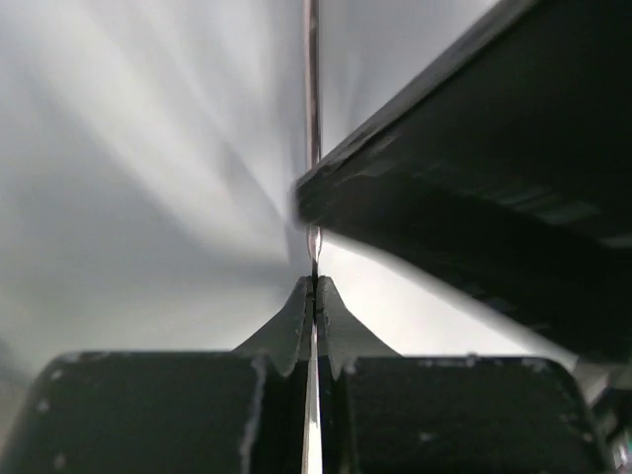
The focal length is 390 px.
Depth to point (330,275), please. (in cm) Around 16.0 cm.
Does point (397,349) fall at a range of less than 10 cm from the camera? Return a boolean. False
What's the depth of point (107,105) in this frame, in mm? Around 111 mm.
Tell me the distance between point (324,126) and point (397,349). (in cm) Around 11.3 cm.
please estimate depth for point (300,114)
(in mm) Around 135 mm.
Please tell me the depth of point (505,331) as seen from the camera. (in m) Around 0.220 m.
